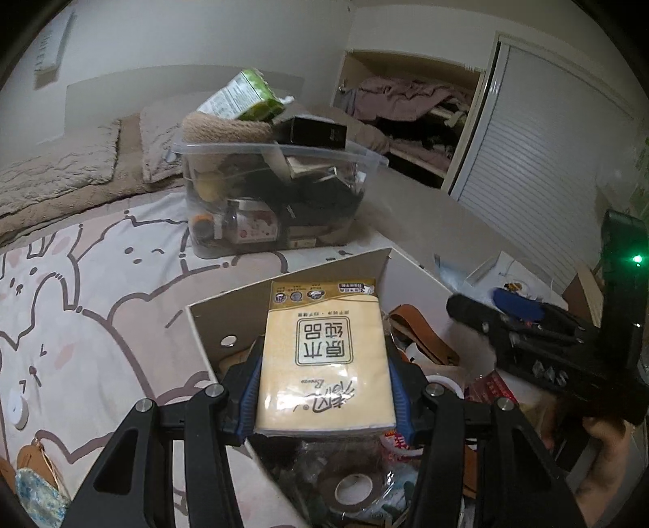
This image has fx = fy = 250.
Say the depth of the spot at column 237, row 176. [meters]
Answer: 0.347 m
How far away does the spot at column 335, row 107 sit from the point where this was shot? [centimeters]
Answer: 119.2 cm
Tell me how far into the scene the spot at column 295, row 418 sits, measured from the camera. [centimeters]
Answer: 8.0 cm
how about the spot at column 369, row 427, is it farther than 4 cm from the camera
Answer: Yep
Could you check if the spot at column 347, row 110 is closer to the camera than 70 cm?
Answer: Nope
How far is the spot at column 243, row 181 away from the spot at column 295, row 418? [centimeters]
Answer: 36.0 cm
